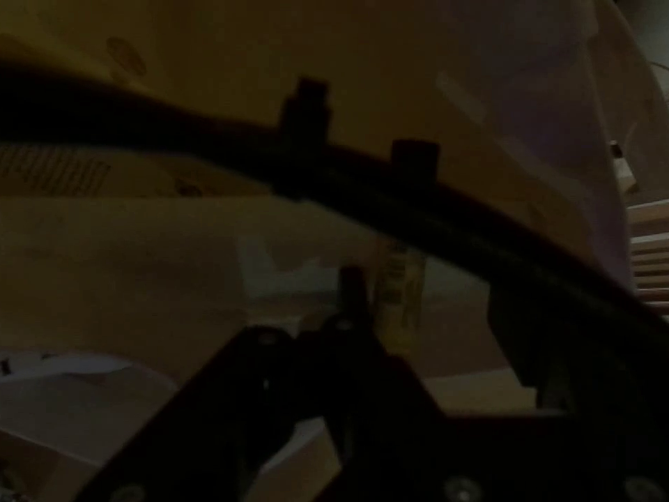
Prompt: quick check: the marker at 400,299 or pixel 26,450 closer to cam?
Response: the marker at 400,299

Prompt: Distance of pixel 50,454 relative to the marker at 400,299? Use centimetres.
Response: 32.4 centimeters

Prompt: How much distance separates the camera from pixel 338,245? Use centimetres.
Response: 15.6 centimeters

Prompt: How far does the camera sit from pixel 50,454? Use centimetres.
Response: 35.6 centimeters

Prompt: Estimate depth: pixel 666,264. Use centimetres.
Response: 88.6 centimeters

